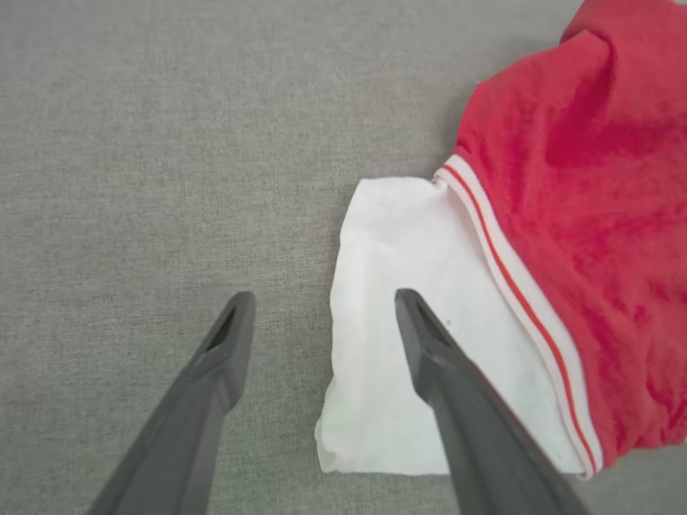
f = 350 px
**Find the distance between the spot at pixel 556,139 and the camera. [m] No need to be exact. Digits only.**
0.19

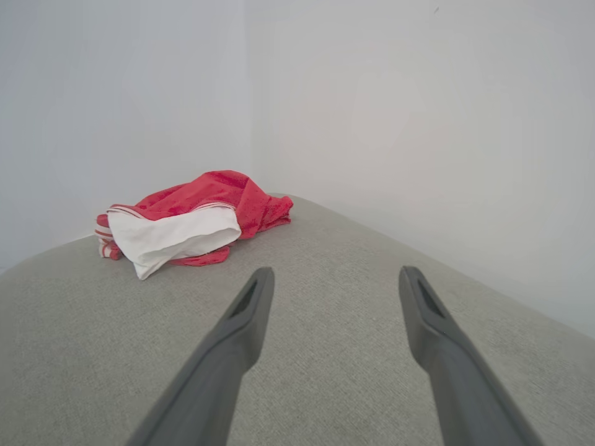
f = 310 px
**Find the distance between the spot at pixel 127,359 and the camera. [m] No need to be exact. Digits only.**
0.29

